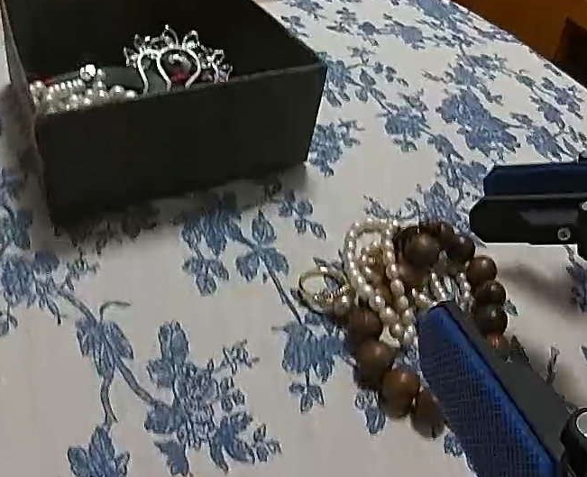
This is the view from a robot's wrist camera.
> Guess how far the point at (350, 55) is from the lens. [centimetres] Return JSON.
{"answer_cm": 37.1}
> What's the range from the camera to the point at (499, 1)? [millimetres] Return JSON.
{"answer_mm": 1343}
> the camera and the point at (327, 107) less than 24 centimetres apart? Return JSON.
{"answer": false}
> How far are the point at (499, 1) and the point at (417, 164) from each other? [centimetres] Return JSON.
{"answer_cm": 130.4}
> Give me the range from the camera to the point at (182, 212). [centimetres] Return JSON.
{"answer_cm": 23.9}
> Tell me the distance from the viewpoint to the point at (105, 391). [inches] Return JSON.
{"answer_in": 6.9}
